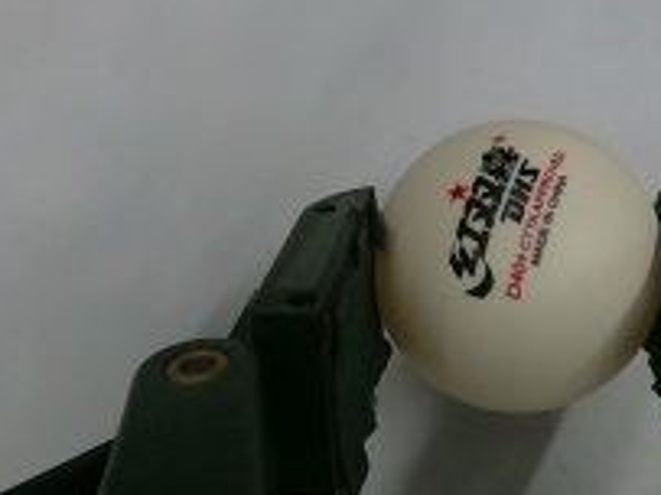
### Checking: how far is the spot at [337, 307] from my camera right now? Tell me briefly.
I'd estimate 7.4 centimetres.

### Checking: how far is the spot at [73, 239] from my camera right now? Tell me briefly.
I'd estimate 13.4 centimetres.

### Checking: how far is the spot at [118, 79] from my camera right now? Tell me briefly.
I'd estimate 14.4 centimetres.

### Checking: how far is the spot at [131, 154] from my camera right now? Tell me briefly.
I'd estimate 13.9 centimetres.

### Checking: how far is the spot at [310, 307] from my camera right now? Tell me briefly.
I'd estimate 7.1 centimetres.

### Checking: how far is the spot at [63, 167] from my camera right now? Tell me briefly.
I'd estimate 13.9 centimetres.

